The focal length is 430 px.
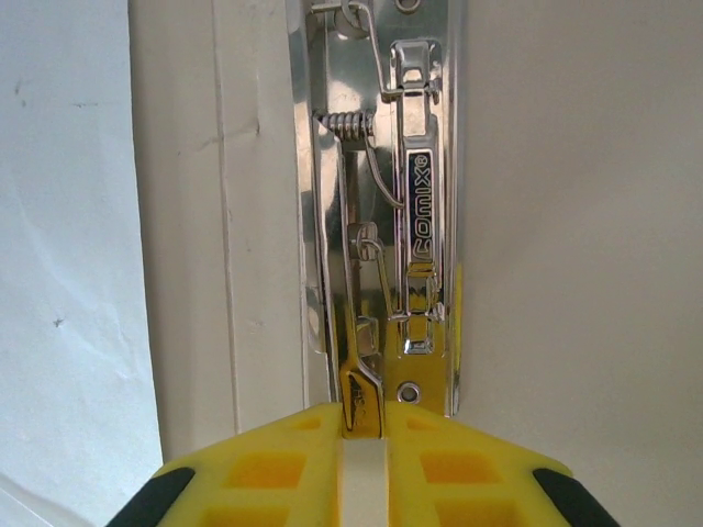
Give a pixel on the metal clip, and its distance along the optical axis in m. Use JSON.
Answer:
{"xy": [423, 220], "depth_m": 0.096}

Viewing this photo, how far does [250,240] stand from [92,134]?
0.05 metres

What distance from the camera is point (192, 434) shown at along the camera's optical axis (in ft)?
0.37

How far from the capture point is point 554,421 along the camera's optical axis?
0.10 meters

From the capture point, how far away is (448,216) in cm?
9.8

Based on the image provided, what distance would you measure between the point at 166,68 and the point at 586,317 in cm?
11.5

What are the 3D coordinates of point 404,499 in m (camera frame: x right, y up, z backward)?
(0.006, -0.031, -0.056)

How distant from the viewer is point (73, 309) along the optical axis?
0.370 feet

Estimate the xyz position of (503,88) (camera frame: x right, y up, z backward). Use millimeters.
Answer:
(33, 39, -95)

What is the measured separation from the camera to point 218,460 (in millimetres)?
65

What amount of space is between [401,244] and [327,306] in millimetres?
22

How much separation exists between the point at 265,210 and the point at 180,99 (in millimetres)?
33

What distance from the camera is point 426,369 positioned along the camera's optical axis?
0.10m

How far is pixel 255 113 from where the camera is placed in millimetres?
101

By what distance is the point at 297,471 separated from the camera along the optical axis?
2.68 inches
